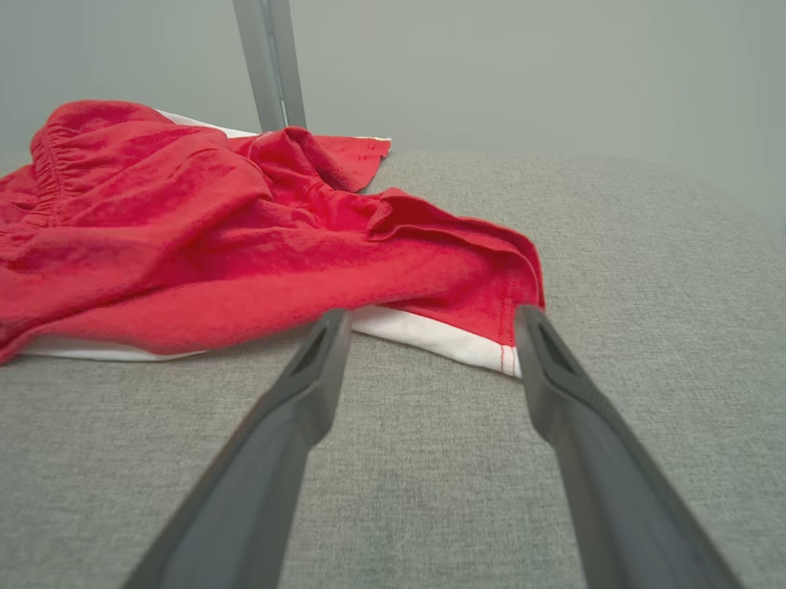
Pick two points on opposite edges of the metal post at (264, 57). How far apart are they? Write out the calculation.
True size ≈ 7.5 cm
Endpoints: (245, 60), (295, 53)
Size in the image = √((295 − 245)² + (60 − 53)²) = 50 px
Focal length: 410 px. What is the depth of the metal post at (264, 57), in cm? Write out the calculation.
Distance = focal length × true size ÷ size in the image = 410 × 7.5 ÷ 50 = 61.5 cm
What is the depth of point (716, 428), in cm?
17.3
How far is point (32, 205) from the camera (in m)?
0.232
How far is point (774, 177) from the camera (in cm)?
71.4
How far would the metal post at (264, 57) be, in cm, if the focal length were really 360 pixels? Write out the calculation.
Distance = focal length × true size ÷ size in the image = 360 × 7.5 ÷ 50 = 54.0 cm
